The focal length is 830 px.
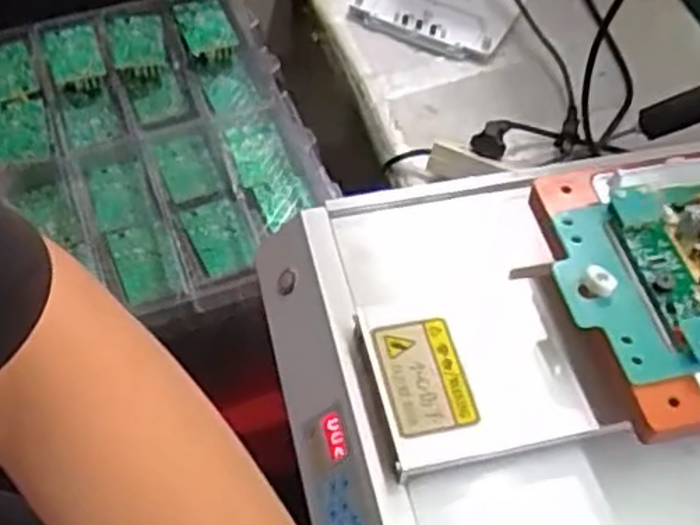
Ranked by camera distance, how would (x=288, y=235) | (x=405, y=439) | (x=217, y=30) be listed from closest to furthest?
(x=405, y=439), (x=288, y=235), (x=217, y=30)

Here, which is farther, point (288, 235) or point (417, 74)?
point (417, 74)

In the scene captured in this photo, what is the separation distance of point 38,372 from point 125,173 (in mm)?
669

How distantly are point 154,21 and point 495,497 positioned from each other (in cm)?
78.6

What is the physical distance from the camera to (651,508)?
1.653 feet

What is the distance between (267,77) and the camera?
1052mm

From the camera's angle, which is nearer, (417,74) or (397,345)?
(397,345)

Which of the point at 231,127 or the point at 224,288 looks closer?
the point at 224,288

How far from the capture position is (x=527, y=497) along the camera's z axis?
50.9 cm

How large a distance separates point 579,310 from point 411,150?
393mm

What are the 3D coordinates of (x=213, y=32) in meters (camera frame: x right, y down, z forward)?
(-0.168, -0.282, 1.044)

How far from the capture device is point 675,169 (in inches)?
22.59

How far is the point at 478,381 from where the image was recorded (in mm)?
536

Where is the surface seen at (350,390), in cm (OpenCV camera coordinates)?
(0.0, 8.4, 54.4)

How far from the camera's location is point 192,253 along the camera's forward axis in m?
0.874

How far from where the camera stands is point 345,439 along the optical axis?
53.6 centimetres

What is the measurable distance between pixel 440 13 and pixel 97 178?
43.7 cm

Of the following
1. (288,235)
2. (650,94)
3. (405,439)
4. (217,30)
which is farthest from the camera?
(217,30)

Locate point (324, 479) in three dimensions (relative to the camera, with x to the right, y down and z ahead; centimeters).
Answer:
(-1.6, 14.2, 53.8)

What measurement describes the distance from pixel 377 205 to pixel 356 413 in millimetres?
179

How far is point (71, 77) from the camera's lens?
1.026 m

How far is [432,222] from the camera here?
635 millimetres

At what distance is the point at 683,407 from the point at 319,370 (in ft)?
0.776
